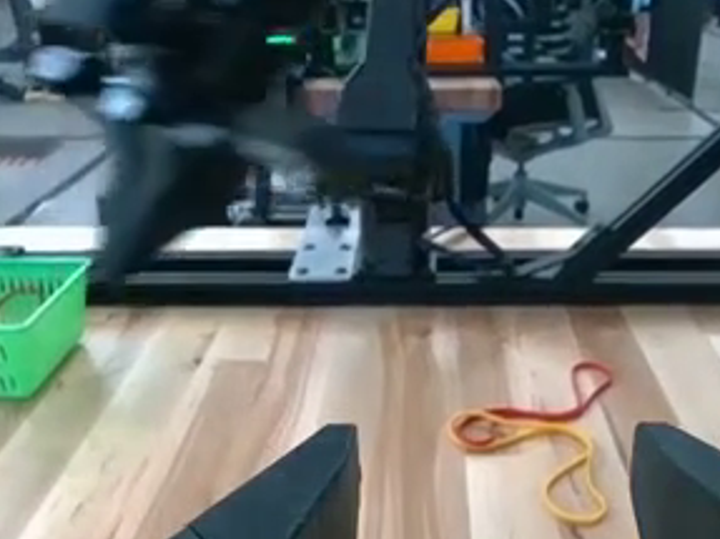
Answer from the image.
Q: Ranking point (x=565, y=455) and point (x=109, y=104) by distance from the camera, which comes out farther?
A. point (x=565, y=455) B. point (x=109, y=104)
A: A.
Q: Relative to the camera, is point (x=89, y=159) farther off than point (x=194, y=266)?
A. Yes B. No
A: A.
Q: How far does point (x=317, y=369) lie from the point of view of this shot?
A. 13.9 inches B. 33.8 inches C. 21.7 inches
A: C.
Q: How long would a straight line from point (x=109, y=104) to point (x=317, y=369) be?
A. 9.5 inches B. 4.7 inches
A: A.
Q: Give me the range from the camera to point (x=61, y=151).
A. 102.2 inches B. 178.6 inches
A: B.
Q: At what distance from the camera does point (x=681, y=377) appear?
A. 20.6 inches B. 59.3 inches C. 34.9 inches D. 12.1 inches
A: A.
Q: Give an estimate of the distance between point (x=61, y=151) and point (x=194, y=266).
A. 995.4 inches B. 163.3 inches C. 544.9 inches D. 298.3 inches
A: B.
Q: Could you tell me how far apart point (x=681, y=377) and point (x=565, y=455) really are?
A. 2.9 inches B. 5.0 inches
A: B.
